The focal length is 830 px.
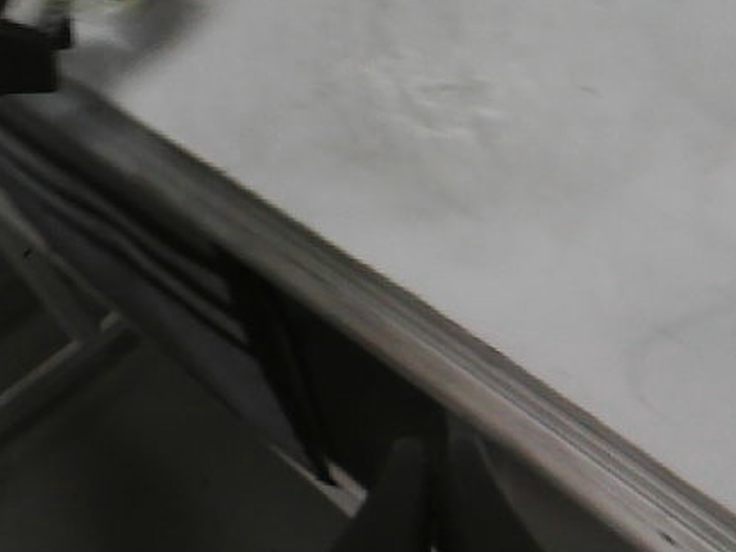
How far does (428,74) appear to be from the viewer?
223 mm

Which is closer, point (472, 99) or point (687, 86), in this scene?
point (687, 86)

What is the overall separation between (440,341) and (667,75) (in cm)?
8.7

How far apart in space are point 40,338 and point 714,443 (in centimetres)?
141.5

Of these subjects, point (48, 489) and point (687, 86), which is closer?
point (687, 86)

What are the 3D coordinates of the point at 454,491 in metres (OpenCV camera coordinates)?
(0.010, 0.024, 0.094)

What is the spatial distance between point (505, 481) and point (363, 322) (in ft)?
0.191

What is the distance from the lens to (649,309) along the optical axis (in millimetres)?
188

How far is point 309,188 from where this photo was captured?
0.822ft

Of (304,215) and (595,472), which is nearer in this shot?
(595,472)

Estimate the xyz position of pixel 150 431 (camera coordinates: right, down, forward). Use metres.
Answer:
(-0.331, 0.239, 1.320)

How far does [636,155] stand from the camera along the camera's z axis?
7.41 inches

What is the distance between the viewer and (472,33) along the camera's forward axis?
0.214 meters

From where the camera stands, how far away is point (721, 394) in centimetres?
17.9

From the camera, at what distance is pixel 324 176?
0.247 m

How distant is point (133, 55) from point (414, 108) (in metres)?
0.121

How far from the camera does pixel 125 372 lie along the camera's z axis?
1.396m

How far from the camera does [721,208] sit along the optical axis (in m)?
0.177

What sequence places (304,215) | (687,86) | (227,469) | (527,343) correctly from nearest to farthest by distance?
(687,86) → (527,343) → (304,215) → (227,469)

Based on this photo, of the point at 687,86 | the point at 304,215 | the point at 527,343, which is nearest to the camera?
the point at 687,86

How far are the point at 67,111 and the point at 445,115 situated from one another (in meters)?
0.163

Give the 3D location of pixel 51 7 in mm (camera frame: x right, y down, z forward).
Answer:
(-96, -82, 265)

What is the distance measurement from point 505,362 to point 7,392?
1.294 meters
